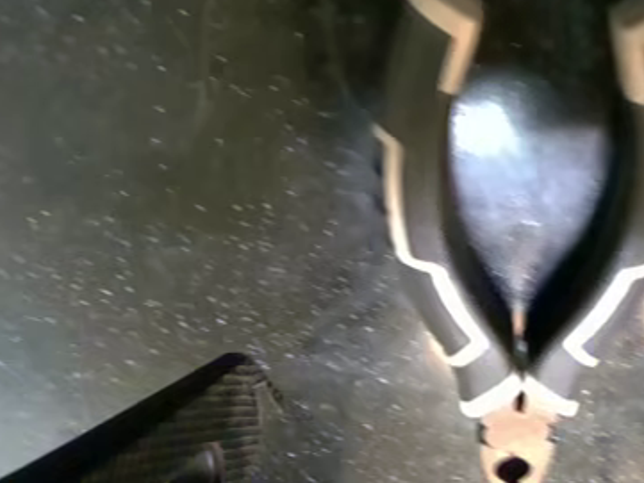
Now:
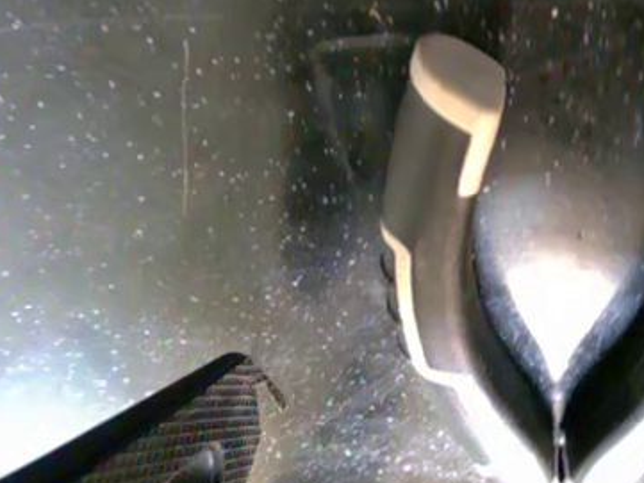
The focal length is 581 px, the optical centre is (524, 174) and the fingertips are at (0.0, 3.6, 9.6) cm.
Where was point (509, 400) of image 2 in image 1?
[477, 297]
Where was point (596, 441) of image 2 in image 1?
[551, 333]
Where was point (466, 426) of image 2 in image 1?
[440, 311]
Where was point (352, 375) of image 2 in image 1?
[337, 283]
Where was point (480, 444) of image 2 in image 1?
[453, 324]
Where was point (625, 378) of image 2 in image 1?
[576, 278]
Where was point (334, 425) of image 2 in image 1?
[319, 335]
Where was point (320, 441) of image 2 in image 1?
[304, 352]
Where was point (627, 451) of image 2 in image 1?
[577, 339]
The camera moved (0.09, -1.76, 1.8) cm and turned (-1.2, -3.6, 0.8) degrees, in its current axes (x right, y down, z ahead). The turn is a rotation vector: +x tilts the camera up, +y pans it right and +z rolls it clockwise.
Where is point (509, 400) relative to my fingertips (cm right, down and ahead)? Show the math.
In image 1: (477, 297)
Lens distortion: small
With the camera's turn undone = (477, 297) rotated by (1.2, 3.6, -0.8) degrees = (515, 284)
Parallax in y = 284 - 400 = -116 px
Pixels from centre = 284 - 174 = 110 px
Depth = (focal length × move down - pixels from centre × move ahead) / parallax = (581 × (-1.76) - 110 × 1.8) / (-116) = (-1022.56 - 198) / (-116) = -1220.56 / (-116) = 10.5 cm
Right of the camera = (x - centre x) × depth / focal length = (509 - 524) × 10.5 / 581 = -0.3 cm
Down from the camera = (y - centre y) × depth / focal length = (400 - 174) × 10.5 / 581 = 4.1 cm
Offset = (right, down, depth) - fingertips = (-0.3, 4.1, 10.5) - (0.0, 3.6, 9.6) = (-0.3, 0.5, 0.9) cm
If I closed now, would that point be between the fingertips? maybe
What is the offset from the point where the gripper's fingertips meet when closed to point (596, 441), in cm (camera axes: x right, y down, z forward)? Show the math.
In image 1: (551, 333)
Lens distortion: small
With the camera's turn undone = (551, 333) rotated by (1.2, 3.6, -0.8) degrees = (590, 320)
Parallax in y = 320 - 441 = -121 px
Pixels from centre = 320 - 174 = 146 px
Depth = (focal length × move down - pixels from centre × move ahead) / parallax = (581 × (-1.76) - 146 × 1.8) / (-121) = (-1022.56 - 262.8) / (-121) = -1285.36 / (-121) = 10.6 cm
Right of the camera = (x - centre x) × depth / focal length = (596 - 524) × 10.6 / 581 = 1.3 cm
Down from the camera = (y - centre y) × depth / focal length = (441 - 174) × 10.6 / 581 = 4.9 cm
Offset = (right, down, depth) - fingertips = (1.3, 4.9, 10.6) - (0.0, 3.6, 9.6) = (1.3, 1.3, 1.0) cm
If I closed now, would that point be between the fingertips? maybe
